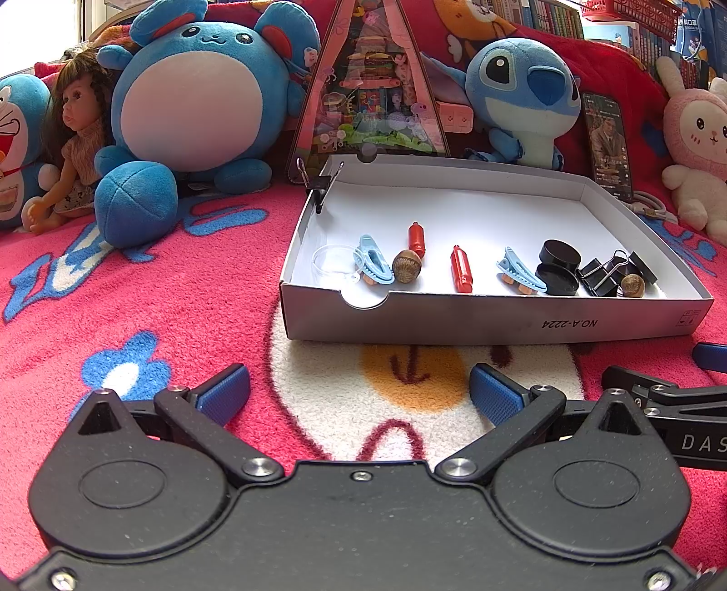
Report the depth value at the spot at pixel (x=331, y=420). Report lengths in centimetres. 13.2 cm.
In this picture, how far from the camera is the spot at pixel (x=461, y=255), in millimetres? 209 mm.
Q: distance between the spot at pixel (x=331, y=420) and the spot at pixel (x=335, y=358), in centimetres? 3.4 cm.
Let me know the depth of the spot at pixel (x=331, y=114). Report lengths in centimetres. 32.3 cm.
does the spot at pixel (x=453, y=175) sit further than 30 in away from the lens No.
